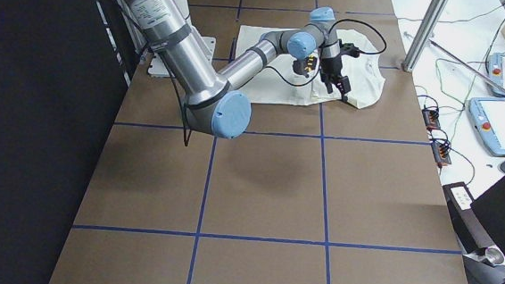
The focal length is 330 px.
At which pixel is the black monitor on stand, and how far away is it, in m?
(501, 232), 0.927 m
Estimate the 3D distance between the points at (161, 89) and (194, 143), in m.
0.316
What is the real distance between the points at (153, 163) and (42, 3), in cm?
56.9
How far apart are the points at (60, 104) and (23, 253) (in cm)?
42.8
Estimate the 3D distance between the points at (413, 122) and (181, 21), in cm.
97.7
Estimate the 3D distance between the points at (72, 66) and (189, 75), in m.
0.557
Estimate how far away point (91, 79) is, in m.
1.168
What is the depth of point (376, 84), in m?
1.391
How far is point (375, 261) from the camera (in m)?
0.976
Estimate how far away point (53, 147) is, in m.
0.987
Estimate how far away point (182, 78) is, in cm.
72.2
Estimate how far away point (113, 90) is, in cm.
134.9
